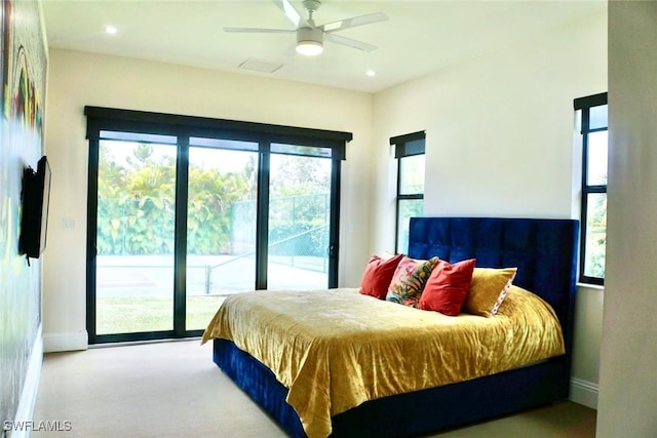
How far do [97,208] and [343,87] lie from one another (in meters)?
3.13

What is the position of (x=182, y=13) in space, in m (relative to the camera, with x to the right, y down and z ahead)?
(-1.14, -1.60, 3.67)

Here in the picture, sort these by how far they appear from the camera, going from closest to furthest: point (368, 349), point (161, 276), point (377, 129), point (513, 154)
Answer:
point (368, 349) < point (513, 154) < point (161, 276) < point (377, 129)

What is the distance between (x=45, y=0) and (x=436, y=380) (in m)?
3.81

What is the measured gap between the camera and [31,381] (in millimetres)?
3031

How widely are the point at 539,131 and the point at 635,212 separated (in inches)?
118

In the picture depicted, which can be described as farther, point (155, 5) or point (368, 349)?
point (155, 5)

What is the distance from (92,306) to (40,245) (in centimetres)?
251

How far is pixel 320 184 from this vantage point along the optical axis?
5.93 m

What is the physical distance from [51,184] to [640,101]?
4.80 metres

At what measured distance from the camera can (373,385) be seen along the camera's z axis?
8.81 ft

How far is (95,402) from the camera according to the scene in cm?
334

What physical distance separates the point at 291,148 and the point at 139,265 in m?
2.15

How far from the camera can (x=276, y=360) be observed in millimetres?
2945

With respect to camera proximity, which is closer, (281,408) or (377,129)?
(281,408)

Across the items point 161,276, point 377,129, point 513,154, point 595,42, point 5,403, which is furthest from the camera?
point 377,129

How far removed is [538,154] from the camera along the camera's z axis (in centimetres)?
394

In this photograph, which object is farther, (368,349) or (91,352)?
(91,352)

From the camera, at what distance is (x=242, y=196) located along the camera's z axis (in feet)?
17.8

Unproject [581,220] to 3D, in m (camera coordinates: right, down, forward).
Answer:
(1.98, 0.01, 3.68)

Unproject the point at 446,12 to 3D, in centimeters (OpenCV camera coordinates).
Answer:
(88, -155, 354)

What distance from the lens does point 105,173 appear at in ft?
15.8

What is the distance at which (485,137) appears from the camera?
4.45m
